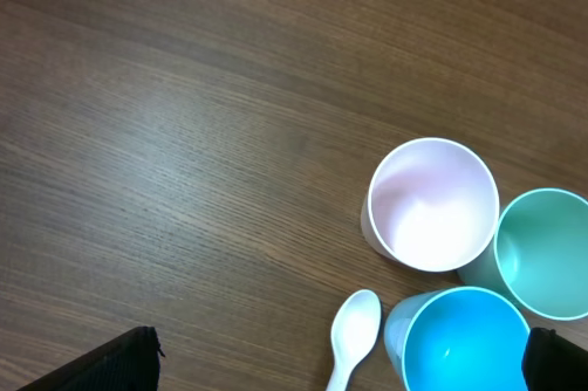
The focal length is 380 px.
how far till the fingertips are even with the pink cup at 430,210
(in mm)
~189 millimetres
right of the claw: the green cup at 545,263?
yep
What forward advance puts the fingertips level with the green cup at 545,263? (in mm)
~154 millimetres
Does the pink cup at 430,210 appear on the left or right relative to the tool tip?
right
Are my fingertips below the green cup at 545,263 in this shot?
yep
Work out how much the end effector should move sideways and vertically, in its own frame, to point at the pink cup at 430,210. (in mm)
66 millimetres right, 54 millimetres down
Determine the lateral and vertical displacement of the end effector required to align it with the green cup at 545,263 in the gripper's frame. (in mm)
143 millimetres right, 79 millimetres down
